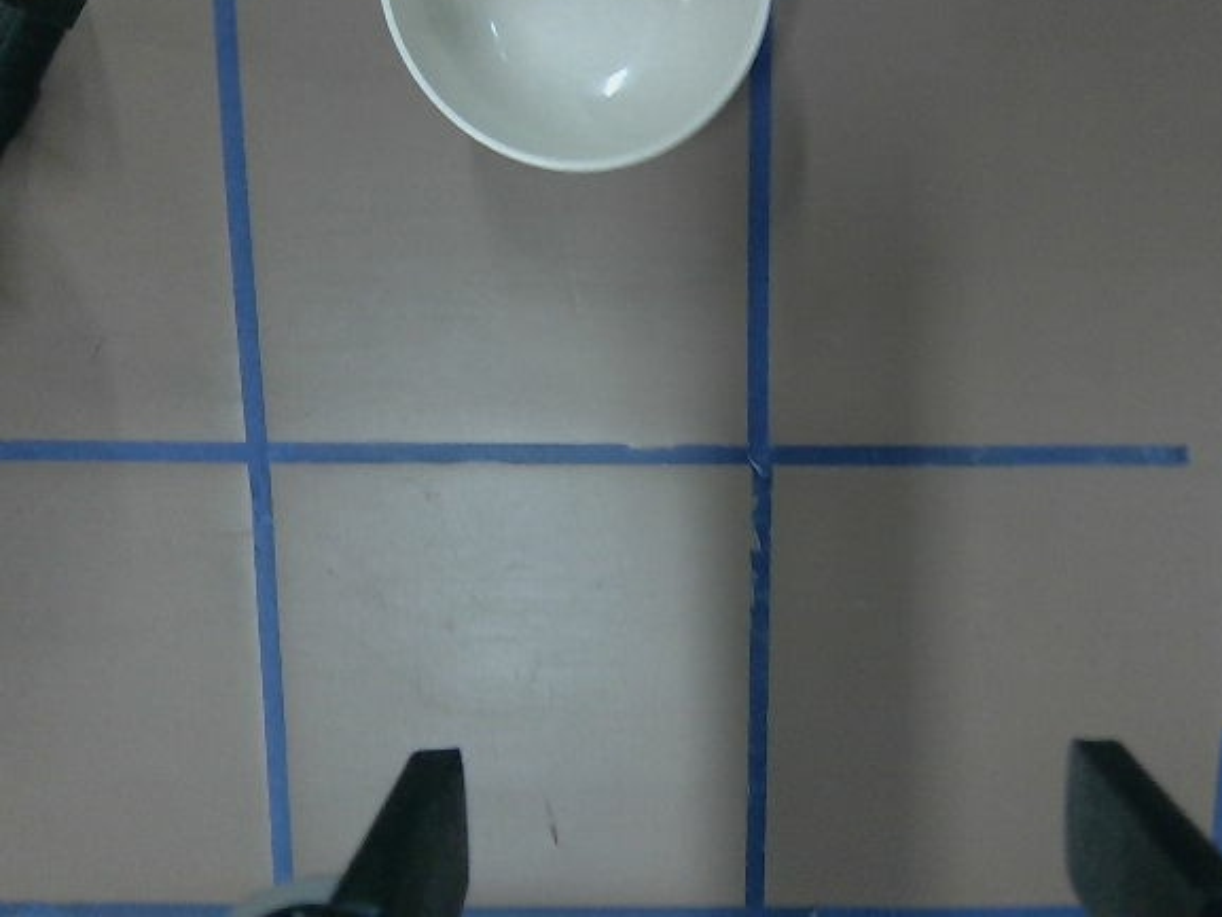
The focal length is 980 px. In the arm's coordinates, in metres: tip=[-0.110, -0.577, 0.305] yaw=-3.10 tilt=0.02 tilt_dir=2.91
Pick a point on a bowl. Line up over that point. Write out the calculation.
Bowl: pixel (581, 32)
Where the gripper would land: (700, 455)
Gap right in the image: about -0.049 m
Gap up in the image: about 0.194 m
Image right, in the arm's axes = (cos(yaw), sin(yaw)) = (cos(-3.10), sin(-3.10)) = (-0.999, -0.042)
Image up, in the arm's axes = (-sin(yaw), cos(yaw)) = (0.042, -0.999)
Move = gap right * image right + gap up * image up = -0.049 * (-0.999, -0.042) + 0.194 * (0.042, -0.999) = (0.057, -0.192) m
Target = tip + move = (-0.110, -0.577) + (0.057, -0.192) = (-0.053, -0.769) m
Distance to move = sqrt(0.057^2 + (-0.192)^2) = 0.200 m
Lined up before moving (within 0.02 m)? 0.200 >= 0.02, so no
